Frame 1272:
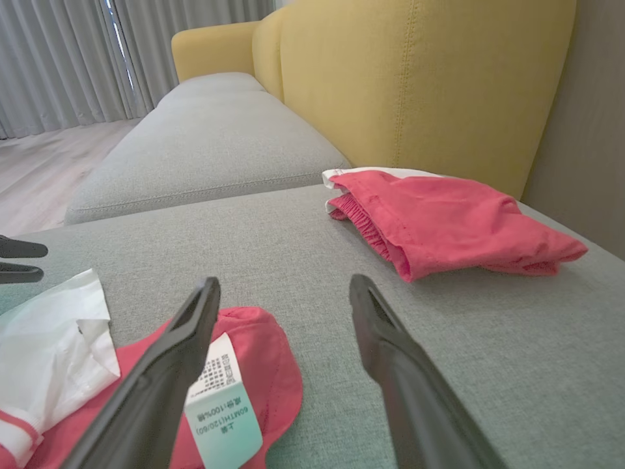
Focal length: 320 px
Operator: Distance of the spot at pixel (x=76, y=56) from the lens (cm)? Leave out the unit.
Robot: 284.3
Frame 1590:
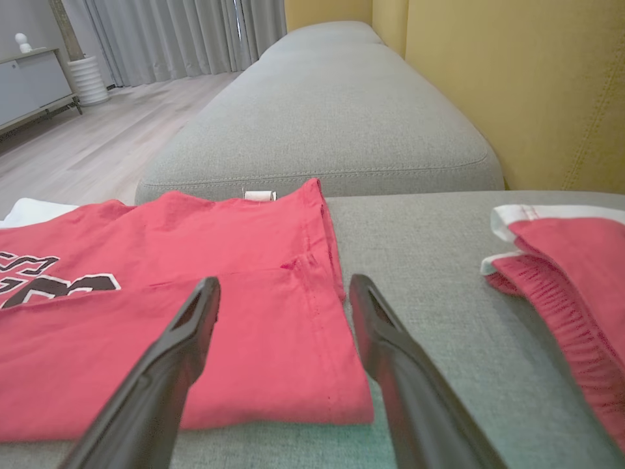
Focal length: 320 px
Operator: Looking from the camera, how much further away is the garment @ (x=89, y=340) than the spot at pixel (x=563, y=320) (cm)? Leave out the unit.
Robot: 2.6
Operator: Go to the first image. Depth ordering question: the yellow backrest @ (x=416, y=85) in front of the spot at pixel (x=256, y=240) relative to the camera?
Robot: no
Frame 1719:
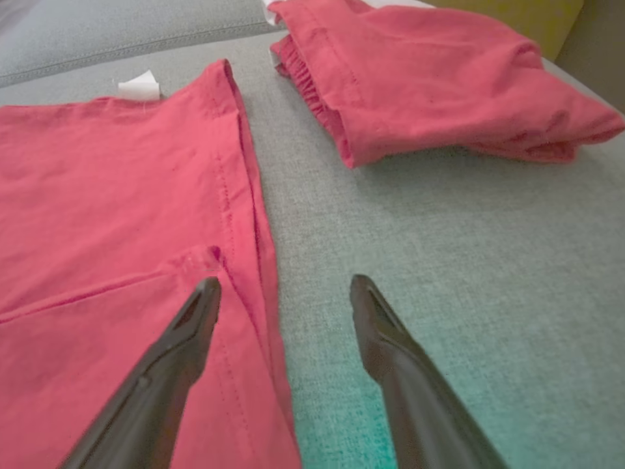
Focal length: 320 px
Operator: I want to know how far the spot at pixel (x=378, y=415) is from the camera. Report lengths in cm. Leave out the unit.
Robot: 10.4
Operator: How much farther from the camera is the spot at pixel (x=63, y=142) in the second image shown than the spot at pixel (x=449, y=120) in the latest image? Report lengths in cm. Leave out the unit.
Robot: 176.1
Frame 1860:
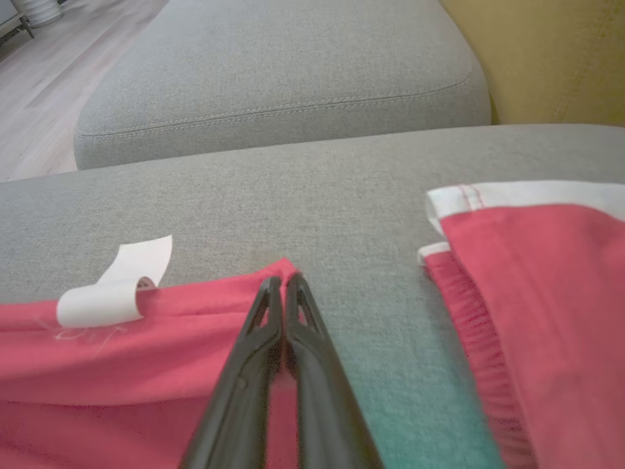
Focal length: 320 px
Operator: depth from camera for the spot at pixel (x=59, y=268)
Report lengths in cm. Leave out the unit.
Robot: 17.6
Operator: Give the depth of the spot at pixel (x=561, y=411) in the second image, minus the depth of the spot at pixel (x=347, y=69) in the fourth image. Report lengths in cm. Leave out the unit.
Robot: -24.4
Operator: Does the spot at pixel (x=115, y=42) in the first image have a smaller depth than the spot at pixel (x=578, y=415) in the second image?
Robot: no
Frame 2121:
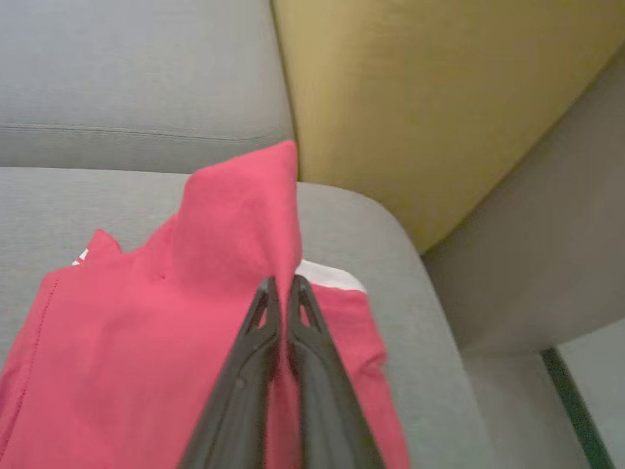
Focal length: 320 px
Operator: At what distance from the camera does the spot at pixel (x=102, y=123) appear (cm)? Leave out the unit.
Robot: 39.5
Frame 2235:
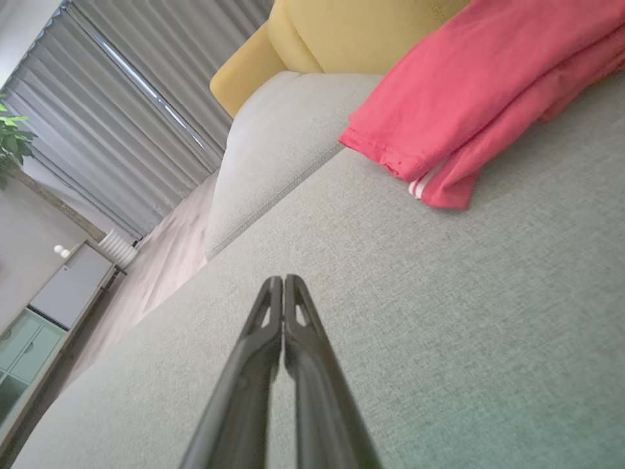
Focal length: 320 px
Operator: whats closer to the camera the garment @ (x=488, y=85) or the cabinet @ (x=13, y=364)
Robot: garment
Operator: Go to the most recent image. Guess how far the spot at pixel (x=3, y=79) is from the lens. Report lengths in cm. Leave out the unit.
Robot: 288.4
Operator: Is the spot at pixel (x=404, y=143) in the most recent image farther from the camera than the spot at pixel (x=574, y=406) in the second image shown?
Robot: yes
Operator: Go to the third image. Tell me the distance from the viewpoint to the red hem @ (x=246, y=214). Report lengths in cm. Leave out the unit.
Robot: 14.3
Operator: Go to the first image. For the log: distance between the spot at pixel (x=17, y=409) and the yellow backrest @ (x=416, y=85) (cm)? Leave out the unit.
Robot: 57.6
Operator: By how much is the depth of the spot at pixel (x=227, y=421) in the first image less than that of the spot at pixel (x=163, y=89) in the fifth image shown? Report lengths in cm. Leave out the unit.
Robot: 32.7
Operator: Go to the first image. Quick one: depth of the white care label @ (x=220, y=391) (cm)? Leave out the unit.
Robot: 12.1
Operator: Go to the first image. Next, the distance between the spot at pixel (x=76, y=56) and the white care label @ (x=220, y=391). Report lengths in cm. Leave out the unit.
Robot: 387.8
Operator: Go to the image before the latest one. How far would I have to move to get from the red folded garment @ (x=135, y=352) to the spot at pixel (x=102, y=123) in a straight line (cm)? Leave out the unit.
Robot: 34.2
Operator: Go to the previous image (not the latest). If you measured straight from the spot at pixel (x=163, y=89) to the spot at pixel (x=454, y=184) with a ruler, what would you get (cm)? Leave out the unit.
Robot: 43.8
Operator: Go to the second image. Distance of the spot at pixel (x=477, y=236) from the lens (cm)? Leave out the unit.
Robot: 23.6
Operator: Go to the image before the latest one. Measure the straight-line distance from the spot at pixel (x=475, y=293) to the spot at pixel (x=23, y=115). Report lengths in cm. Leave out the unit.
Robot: 71.0
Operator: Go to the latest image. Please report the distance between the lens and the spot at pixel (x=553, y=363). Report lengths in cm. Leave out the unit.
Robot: 13.4
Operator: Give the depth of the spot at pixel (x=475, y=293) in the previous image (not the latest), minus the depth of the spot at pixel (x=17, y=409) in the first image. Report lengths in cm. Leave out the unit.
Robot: 42.1
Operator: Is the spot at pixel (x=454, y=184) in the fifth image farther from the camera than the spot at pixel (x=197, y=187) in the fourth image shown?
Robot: yes
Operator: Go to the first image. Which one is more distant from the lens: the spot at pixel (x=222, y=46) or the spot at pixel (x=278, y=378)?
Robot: spot at pixel (x=222, y=46)
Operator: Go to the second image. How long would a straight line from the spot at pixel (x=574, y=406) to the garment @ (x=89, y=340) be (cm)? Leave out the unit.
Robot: 22.8
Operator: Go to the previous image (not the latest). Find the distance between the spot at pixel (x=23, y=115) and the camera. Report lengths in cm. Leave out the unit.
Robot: 37.1
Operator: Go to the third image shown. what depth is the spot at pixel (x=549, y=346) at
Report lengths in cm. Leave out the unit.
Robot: 12.0
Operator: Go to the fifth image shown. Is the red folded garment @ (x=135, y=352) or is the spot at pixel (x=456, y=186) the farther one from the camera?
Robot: spot at pixel (x=456, y=186)
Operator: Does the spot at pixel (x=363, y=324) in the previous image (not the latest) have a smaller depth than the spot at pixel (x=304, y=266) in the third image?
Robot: no
